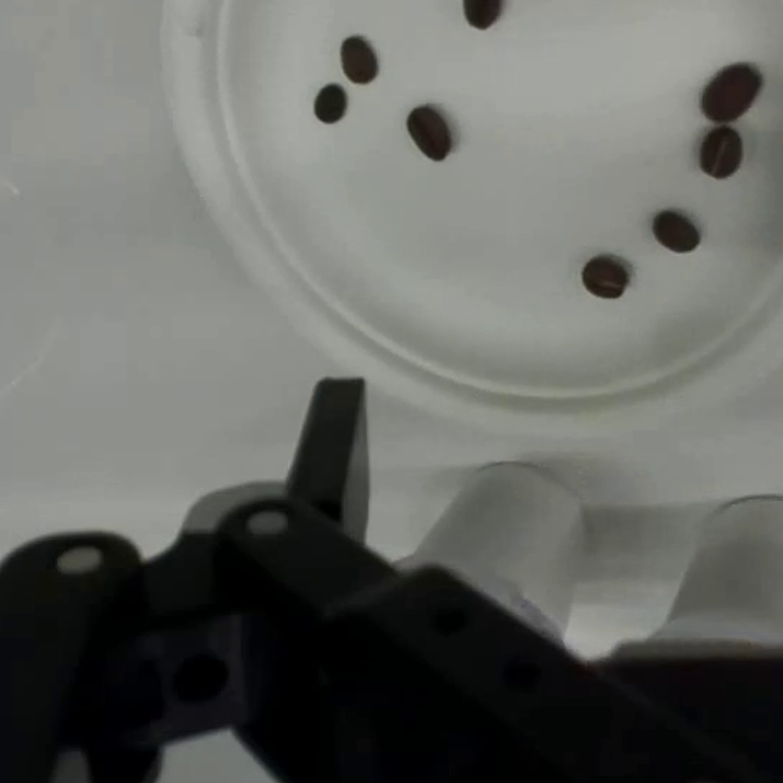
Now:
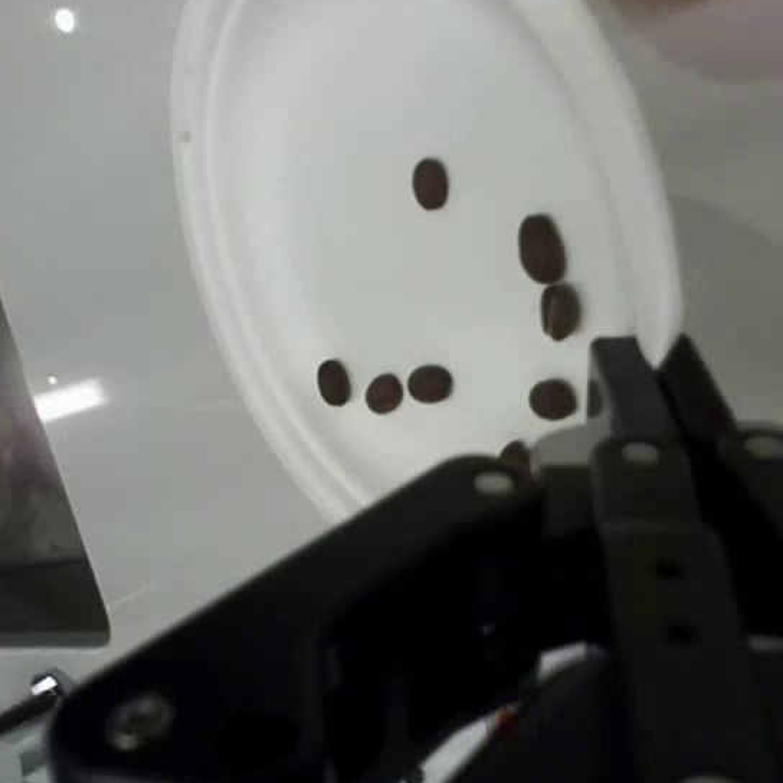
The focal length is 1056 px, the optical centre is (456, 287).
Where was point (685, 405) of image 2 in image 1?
on the gripper
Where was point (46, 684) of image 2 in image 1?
out of view
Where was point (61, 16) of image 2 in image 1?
out of view
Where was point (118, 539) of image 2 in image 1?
out of view
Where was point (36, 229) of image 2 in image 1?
out of view
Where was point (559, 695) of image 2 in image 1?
on the gripper
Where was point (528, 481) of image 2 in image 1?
on the gripper
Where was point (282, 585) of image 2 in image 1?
on the gripper
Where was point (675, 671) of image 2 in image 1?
on the gripper
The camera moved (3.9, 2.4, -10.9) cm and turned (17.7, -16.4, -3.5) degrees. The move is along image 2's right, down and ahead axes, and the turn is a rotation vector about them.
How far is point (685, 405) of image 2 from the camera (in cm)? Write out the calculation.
Match in image 1: it moves with the camera, so can't triangulate
Estimated depth: about 14.5 cm
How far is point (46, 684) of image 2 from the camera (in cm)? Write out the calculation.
Match in image 1: out of view, so can't triangulate
Estimated depth: about 59.3 cm
